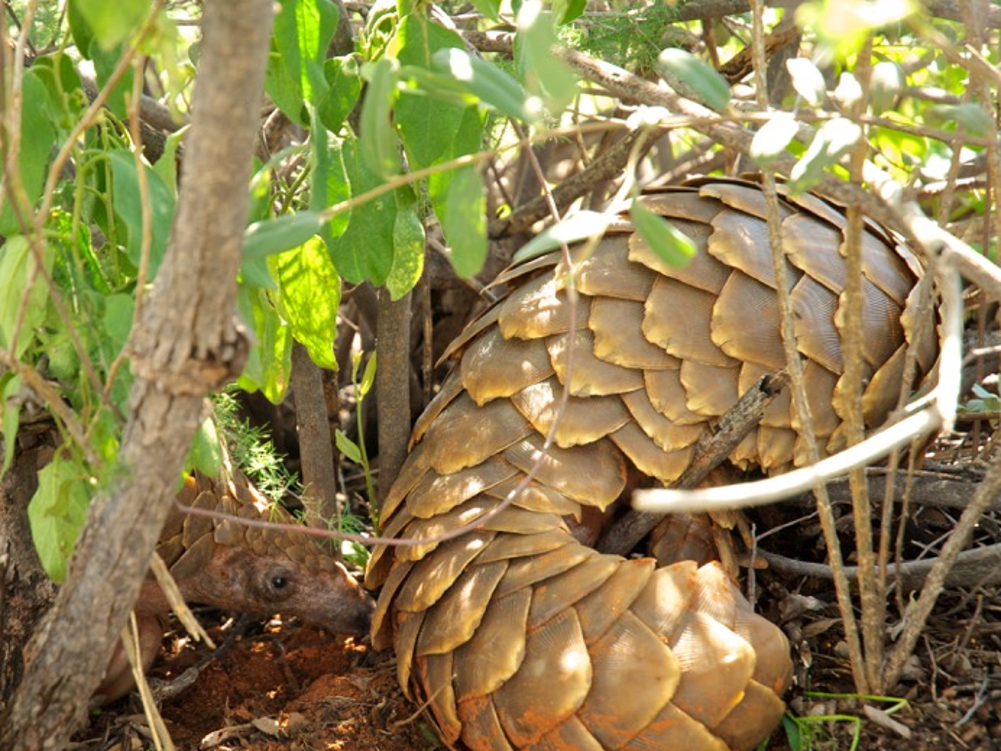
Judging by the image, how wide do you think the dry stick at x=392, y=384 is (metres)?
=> 0.02
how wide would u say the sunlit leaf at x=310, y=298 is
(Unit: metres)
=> 0.03
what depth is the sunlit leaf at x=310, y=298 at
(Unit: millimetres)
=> 813
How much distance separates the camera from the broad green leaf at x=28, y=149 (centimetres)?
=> 67
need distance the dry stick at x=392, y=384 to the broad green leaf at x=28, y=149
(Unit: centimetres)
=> 35
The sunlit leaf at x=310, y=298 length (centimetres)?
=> 7
